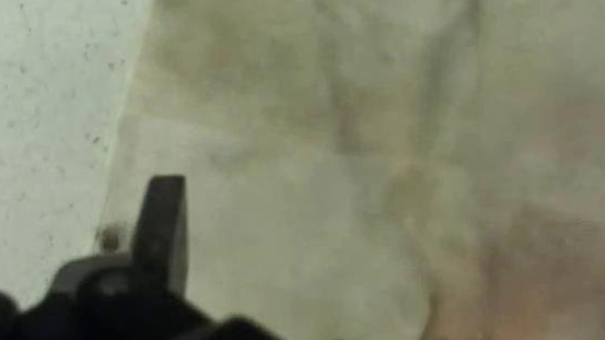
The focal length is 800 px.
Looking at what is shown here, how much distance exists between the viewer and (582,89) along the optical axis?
34.2cm

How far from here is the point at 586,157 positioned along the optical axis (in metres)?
0.36

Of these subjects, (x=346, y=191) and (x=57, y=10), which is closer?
(x=57, y=10)

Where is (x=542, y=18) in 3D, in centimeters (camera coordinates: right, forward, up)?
(9.6, 32.7, 6.2)

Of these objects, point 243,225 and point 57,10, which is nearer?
point 57,10

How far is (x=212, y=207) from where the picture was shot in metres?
0.37

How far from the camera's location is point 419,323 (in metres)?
0.40

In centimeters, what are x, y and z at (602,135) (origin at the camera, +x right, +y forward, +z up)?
(12.7, 35.2, 1.6)

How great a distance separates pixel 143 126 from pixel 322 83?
81 mm

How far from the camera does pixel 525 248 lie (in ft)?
1.23

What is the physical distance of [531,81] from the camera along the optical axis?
33.9 centimetres

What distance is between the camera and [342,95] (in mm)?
343

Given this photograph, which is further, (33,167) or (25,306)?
(25,306)

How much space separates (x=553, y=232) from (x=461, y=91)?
8.2cm

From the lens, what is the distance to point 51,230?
14.68 inches

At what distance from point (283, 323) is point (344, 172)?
0.09 meters

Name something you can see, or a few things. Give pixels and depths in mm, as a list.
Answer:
- cloth (557, 65): 336 mm

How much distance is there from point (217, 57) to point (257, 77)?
1.9cm
